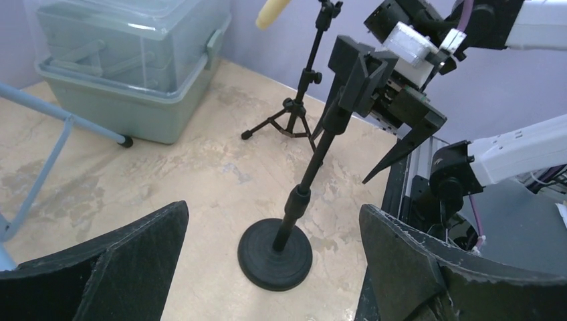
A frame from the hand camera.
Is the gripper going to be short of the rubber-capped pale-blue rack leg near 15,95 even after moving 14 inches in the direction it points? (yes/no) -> no
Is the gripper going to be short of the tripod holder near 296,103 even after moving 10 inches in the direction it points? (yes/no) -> yes
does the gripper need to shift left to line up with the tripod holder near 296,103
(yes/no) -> no
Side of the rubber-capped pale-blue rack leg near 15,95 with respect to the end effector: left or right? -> left
